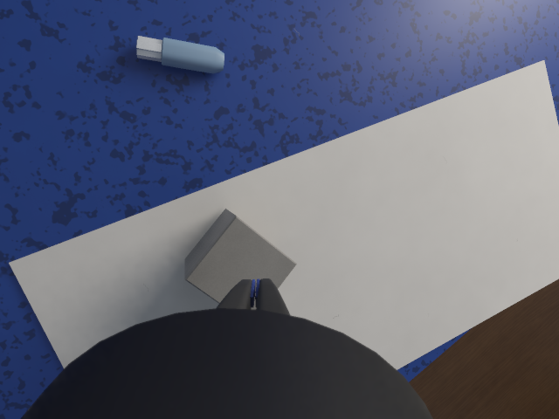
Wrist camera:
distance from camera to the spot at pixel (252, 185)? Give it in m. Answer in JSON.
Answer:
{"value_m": 0.254}
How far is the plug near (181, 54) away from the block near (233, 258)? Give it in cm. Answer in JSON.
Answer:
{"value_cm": 13.5}
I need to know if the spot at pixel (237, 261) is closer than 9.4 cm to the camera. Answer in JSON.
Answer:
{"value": false}
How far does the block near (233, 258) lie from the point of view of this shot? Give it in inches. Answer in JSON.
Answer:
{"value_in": 7.8}
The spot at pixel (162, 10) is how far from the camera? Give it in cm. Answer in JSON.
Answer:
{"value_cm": 23.1}
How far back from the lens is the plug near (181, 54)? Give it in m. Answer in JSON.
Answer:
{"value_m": 0.224}
